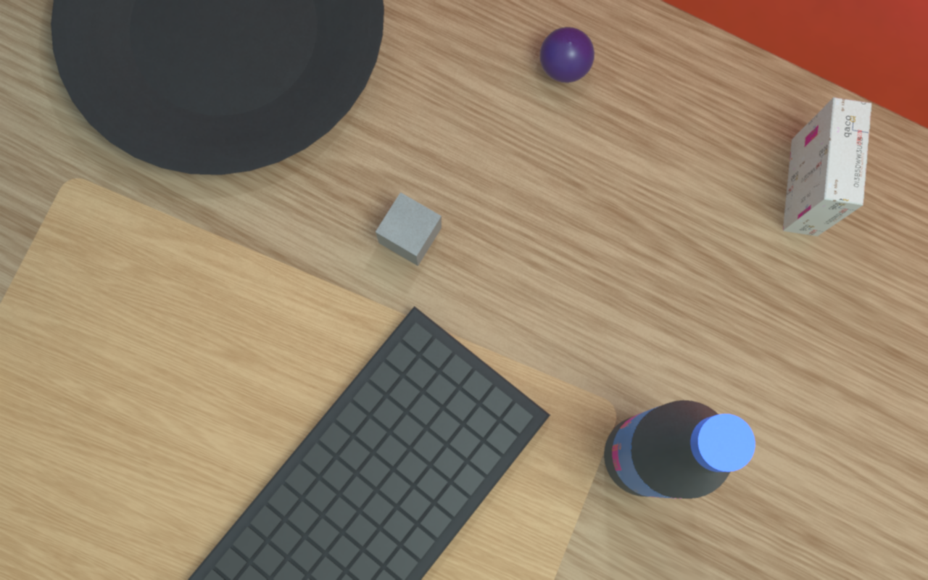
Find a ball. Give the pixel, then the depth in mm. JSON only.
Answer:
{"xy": [567, 54], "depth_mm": 780}

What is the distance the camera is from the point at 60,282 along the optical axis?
782 millimetres

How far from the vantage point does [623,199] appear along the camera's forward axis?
2.631ft

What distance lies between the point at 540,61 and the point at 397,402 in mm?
286

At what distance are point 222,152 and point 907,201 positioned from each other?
535 millimetres

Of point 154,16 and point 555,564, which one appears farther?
point 154,16

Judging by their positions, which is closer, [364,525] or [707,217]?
[364,525]

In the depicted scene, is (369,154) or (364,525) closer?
(364,525)

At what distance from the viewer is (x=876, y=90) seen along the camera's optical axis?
929mm

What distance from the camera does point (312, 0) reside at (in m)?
0.825

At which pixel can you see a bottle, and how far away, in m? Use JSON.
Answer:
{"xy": [677, 450], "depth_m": 0.583}

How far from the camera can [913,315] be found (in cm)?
78.8

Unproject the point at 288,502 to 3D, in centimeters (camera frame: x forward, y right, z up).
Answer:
(73.7, -12.6, -15.2)

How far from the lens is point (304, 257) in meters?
0.790

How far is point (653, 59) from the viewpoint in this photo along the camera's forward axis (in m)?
0.824

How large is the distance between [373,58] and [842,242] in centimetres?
39.1

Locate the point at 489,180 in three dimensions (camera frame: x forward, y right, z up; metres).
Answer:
(0.803, 0.020, 0.086)

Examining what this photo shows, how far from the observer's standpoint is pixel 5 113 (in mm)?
808

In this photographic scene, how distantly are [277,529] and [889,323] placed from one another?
1.594 ft
